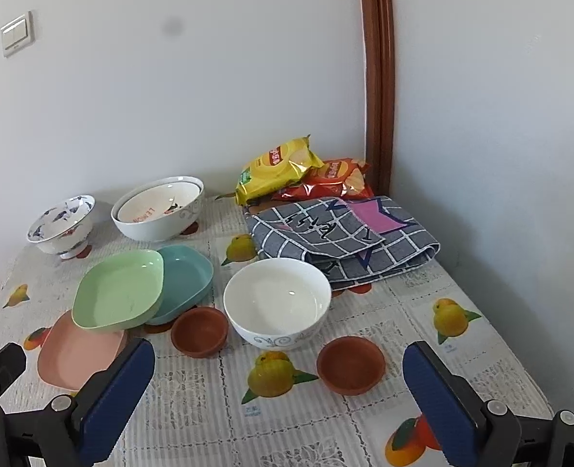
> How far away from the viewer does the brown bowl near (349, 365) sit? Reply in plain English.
I'd say 0.292m.
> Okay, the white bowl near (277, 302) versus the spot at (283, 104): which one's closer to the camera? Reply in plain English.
The white bowl near (277, 302) is nearer the lens.
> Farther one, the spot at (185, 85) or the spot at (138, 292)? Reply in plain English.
My answer is the spot at (185, 85).
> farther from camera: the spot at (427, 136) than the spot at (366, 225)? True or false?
true
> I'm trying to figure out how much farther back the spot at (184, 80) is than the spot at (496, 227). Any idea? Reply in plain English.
The spot at (184, 80) is 0.122m farther back.
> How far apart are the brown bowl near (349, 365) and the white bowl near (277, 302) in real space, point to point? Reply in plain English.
Close to 0.122m.
